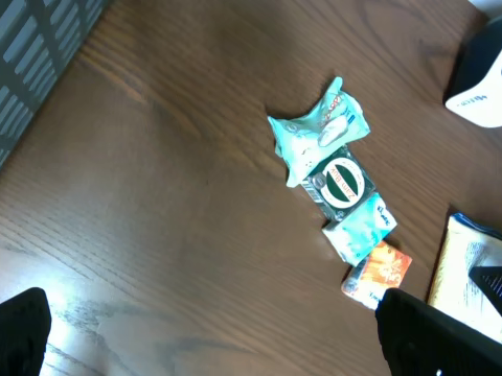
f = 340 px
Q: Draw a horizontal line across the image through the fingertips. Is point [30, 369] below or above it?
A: Below.
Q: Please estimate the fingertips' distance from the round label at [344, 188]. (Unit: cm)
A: Approximately 32.0 cm.
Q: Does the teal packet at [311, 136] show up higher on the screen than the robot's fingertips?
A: Yes.
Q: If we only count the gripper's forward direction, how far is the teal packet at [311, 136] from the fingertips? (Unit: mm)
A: Approximately 273 mm.
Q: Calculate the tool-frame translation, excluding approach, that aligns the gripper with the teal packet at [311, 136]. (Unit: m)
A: Right by 0.105 m, down by 0.035 m.
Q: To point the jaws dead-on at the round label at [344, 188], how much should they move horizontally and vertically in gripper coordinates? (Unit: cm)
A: Right by 14.8 cm, down by 9.3 cm.
